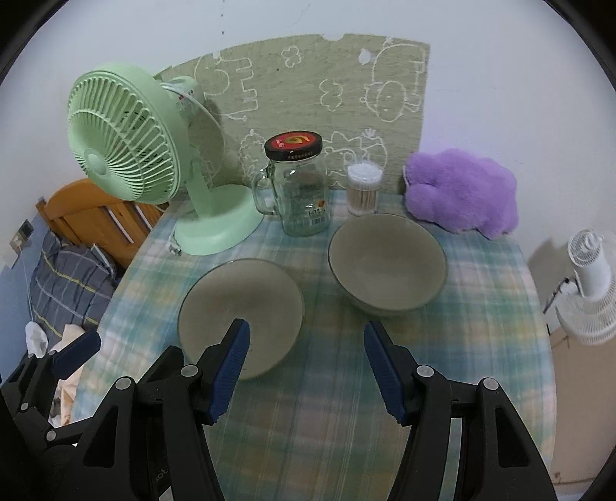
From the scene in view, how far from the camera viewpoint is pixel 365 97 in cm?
28.8

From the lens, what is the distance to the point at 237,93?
30.5cm

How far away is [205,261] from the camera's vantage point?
13.49 inches

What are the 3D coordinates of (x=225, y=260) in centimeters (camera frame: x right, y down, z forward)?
(-12.1, -0.5, 34.0)

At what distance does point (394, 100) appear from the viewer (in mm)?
280

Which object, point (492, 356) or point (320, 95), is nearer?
point (492, 356)

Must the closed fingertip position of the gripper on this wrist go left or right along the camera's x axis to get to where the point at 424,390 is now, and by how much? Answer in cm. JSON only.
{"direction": "right", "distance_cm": 3.9}

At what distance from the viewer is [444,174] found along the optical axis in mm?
301

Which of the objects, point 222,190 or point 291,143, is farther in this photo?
point 222,190

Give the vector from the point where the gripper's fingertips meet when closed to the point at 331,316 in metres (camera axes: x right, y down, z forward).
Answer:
(0.029, 0.025, 0.142)

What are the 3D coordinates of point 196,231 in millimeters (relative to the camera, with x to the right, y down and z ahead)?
(-180, -53, 361)

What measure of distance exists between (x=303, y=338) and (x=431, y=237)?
7.22 inches

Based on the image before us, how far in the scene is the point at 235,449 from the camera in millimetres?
180

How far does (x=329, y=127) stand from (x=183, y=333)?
35.6 cm

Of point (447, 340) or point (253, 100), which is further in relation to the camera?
point (253, 100)

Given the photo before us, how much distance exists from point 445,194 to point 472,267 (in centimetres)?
11.7

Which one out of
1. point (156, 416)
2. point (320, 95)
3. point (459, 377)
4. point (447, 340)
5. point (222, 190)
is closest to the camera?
point (156, 416)

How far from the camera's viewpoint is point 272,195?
0.323 metres

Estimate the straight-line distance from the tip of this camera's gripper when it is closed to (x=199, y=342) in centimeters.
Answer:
13.6

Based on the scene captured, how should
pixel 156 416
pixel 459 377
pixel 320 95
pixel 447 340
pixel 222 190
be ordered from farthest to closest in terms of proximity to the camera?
pixel 222 190
pixel 320 95
pixel 447 340
pixel 459 377
pixel 156 416

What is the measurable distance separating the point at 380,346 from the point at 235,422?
7.85 inches

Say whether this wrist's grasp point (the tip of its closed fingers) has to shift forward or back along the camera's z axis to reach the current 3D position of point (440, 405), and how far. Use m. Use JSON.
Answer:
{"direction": "back", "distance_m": 0.073}

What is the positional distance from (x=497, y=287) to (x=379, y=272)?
19.1 cm

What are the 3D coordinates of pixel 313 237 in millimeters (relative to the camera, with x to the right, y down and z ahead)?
(12, -39, 351)

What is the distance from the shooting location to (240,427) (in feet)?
0.645

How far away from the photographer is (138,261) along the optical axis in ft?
1.182

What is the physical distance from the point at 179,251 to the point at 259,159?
219 mm
